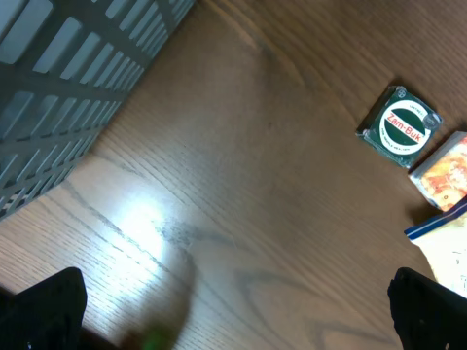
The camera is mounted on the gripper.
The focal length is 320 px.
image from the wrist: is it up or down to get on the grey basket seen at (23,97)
up

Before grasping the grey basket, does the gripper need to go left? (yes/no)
yes

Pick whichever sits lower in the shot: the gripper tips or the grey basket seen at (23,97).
the gripper tips

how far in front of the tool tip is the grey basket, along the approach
0.072 m

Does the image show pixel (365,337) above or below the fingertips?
below

